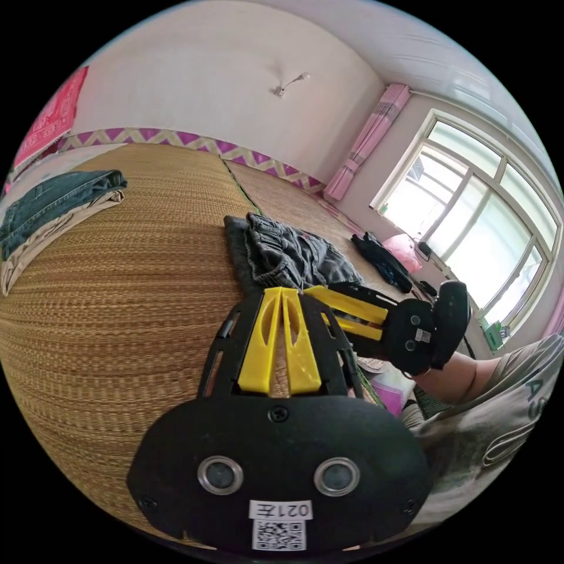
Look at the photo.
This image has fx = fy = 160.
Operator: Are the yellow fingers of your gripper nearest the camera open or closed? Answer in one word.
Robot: Closed
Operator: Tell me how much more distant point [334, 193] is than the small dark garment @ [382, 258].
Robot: Estimated 1.35 m.
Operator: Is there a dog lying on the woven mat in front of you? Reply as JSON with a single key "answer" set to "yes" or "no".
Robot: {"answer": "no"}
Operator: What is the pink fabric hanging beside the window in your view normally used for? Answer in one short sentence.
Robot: It is a curtain, used to block light and give privacy.
